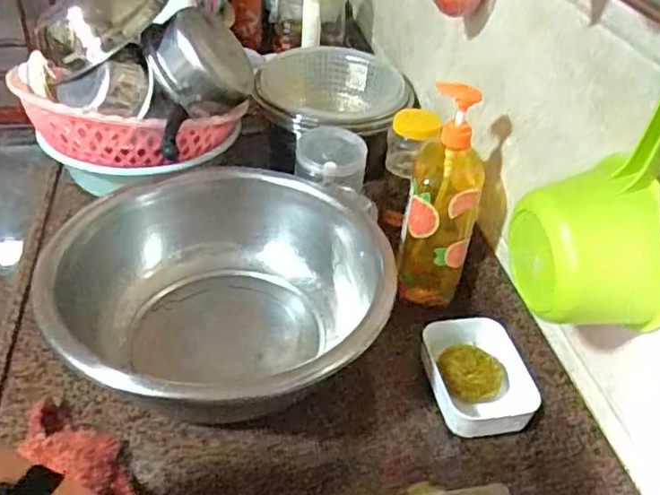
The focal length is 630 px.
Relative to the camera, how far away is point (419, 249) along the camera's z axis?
34.43 inches

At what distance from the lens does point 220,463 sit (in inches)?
26.27

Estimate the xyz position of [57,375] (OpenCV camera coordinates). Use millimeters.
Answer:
(-313, 147, 742)

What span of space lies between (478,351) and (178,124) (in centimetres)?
50.5

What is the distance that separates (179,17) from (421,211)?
0.427 meters

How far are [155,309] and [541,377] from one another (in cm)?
49.4

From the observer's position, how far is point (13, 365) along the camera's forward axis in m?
0.757

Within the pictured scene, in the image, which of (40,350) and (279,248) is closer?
(40,350)

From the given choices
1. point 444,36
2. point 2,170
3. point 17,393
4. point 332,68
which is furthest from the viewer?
point 2,170

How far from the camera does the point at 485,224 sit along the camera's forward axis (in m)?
0.878

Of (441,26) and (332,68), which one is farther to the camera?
(332,68)

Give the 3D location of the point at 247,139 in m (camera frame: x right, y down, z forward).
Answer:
(-0.152, -0.200, 1.180)

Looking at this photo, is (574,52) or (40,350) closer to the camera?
(574,52)

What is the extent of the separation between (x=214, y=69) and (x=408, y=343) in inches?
18.39

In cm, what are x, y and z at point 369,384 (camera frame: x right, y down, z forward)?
(4.7, 16.0, 74.1)

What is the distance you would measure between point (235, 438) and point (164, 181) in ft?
1.209

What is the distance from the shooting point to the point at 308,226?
34.95 inches

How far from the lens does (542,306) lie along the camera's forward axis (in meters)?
0.547

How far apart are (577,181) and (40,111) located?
710 mm

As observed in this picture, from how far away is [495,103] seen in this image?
2.715 ft

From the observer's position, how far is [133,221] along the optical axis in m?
0.801

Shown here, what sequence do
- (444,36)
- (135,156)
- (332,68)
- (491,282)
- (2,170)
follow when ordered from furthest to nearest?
(2,170) > (332,68) > (444,36) > (135,156) > (491,282)

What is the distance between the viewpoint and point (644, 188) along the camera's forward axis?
50.4 cm
